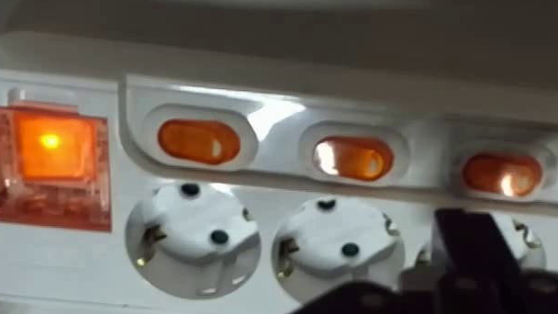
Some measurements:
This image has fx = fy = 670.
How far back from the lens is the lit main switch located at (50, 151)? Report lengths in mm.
About 193 mm.

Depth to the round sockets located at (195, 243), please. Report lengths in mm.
220 mm from the camera.

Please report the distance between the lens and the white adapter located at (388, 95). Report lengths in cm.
Depth: 18.9 cm.

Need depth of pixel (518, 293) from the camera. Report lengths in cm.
Depth: 12.2 cm.

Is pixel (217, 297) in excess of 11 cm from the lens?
yes

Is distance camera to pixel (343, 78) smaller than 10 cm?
no

